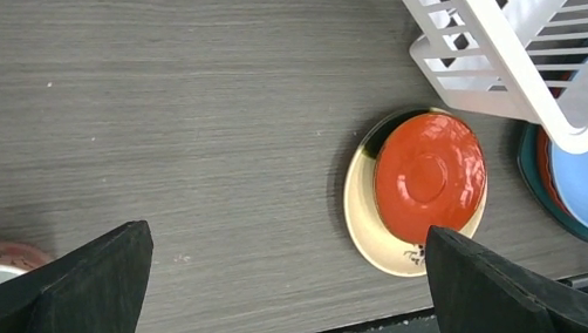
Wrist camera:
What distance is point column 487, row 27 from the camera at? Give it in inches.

11.7 in

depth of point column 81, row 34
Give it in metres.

0.346 m

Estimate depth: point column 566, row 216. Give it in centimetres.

51.5 cm

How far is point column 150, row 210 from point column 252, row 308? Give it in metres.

0.119 m

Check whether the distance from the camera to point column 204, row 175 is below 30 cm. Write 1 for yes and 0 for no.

0

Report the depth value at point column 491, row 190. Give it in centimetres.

50.1 cm

